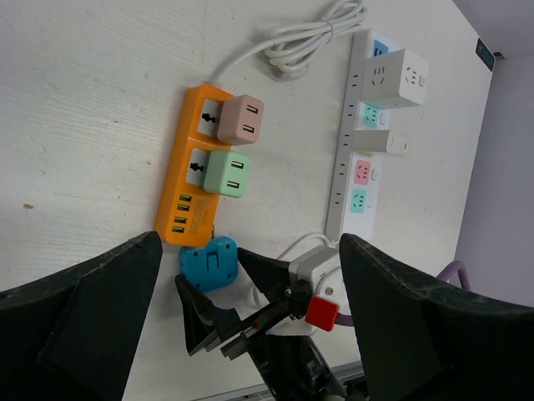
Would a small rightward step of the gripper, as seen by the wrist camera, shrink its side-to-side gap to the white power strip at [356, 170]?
yes
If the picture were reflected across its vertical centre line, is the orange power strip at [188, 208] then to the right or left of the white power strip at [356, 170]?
right
